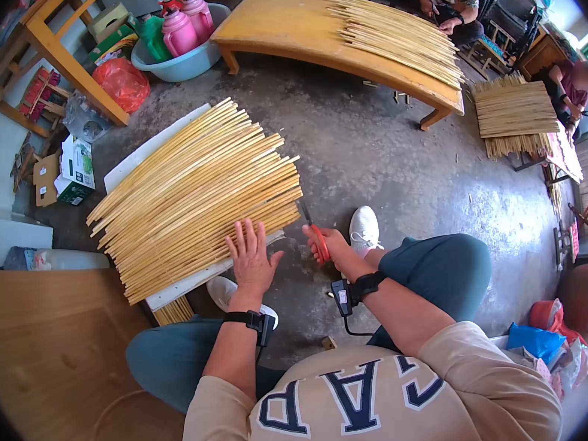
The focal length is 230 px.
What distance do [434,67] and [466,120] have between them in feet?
1.51

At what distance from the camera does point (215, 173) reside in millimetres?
522

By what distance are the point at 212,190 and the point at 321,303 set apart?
0.49 meters

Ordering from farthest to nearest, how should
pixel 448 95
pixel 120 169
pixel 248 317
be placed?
pixel 448 95
pixel 120 169
pixel 248 317

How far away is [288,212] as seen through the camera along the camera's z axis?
521 millimetres

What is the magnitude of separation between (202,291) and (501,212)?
138.7cm

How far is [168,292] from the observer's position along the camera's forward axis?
0.49m

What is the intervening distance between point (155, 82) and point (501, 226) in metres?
1.84

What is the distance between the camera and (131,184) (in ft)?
1.63

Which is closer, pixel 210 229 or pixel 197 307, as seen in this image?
pixel 210 229

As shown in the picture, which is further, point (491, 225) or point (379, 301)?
point (491, 225)

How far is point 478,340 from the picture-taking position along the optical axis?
0.667 ft

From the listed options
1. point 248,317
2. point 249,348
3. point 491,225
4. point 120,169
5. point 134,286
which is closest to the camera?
point 249,348

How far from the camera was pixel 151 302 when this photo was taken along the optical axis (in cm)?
48.2

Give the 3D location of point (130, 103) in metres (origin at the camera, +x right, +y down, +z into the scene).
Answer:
(-0.728, -0.518, 0.730)

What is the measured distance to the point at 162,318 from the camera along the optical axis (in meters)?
0.65

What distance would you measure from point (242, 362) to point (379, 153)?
80.7cm

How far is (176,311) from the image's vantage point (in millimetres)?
654

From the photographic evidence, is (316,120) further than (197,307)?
Yes

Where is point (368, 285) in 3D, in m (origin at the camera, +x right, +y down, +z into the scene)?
(0.131, 0.114, 0.378)

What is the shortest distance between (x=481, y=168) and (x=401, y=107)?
0.52 meters

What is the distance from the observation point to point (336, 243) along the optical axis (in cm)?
44.4

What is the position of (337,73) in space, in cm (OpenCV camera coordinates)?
(19.0, -63.3, 83.3)
